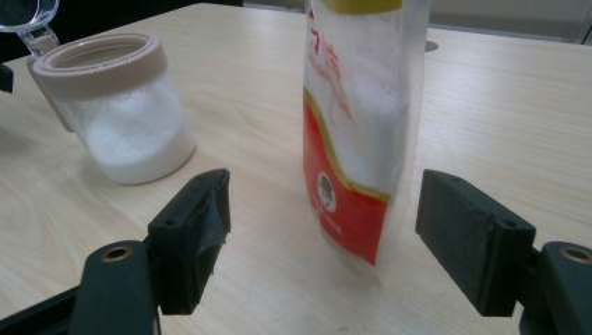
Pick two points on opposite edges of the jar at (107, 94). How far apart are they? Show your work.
True span ≈ 11.4 cm
Edges: (89, 37), (136, 183)
Apparent span = √((136 - 89)² + (183 - 37)²) = 153 px
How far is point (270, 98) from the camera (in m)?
0.330
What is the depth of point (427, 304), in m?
0.147
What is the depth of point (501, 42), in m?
0.407
